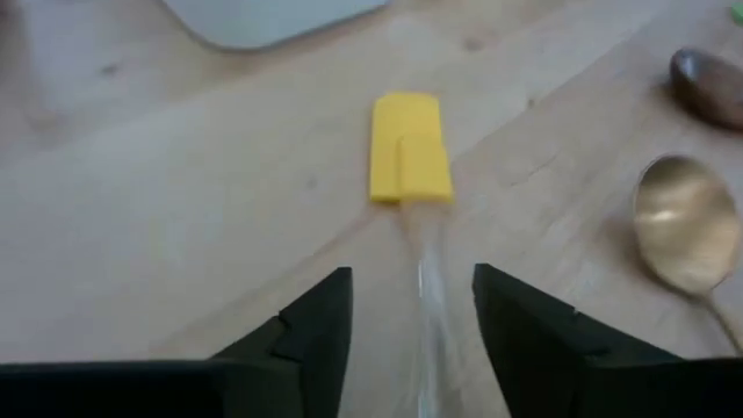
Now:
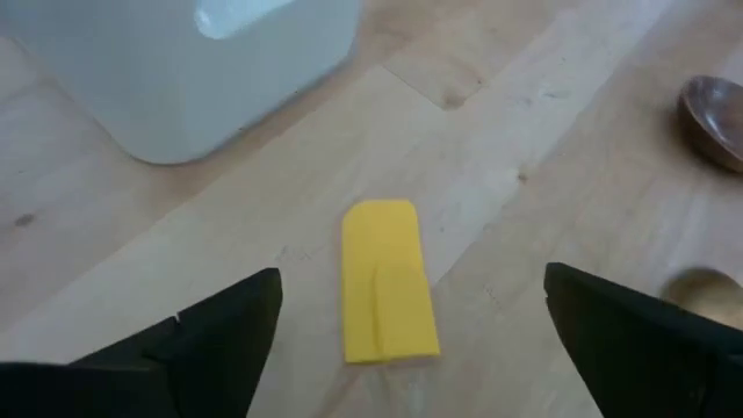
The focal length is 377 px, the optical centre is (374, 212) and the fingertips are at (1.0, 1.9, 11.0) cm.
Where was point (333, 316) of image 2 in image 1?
[362, 169]
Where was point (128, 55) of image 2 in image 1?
out of view
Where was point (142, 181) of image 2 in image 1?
[206, 56]
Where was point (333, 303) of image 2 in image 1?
[363, 161]
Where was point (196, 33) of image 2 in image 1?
out of view
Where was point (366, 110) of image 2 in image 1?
[399, 40]
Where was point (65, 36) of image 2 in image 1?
out of view
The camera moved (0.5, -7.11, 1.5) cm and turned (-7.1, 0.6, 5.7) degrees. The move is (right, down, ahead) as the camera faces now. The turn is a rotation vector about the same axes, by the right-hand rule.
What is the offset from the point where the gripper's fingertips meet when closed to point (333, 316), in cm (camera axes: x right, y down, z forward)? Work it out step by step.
Match in image 1: (362, 169)
Lens distortion: small
With the camera's turn undone = (362, 169) rotated by (7.1, -0.6, -5.7) degrees = (351, 122)
Disparity in y = 122 − 316 = -194 px
Pixels from centre = 122 − 212 = -90 px
Depth = (focal length × move down − pixels from centre × move ahead) ÷ disparity = (377 × (-7.11) − (-90) × 1.5) ÷ (-194) = (-2680.47 − (-135)) ÷ (-194) = -2545.47 ÷ (-194) = 13.1 cm
Right of the camera = (x − centre x) × depth ÷ focal length = (333 − 374) × 13.1 ÷ 377 = -1.4 cm
Down from the camera = (y − centre y) × depth ÷ focal length = (316 − 212) × 13.1 ÷ 377 = 3.6 cm
Offset = (right, down, depth) − fingertips = (-1.4, 3.6, 13.1) − (1.0, 1.9, 11.0) = (-2.4, 1.7, 2.1) cm
Would closing now pinch that exact spot? no
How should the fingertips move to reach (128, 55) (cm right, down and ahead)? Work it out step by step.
Match in image 1: out of view, so can't triangulate
Depth by eye ≈ 10.2 cm
Right of the camera ≈ -6.8 cm
Down from the camera ≈ -4.3 cm
Offset = (right, down, depth) − fingertips = (-6.8, -4.3, 10.2) − (1.0, 1.9, 11.0) = (-7.8, -6.2, -0.8) cm
Would closing now pinch that exact spot? no
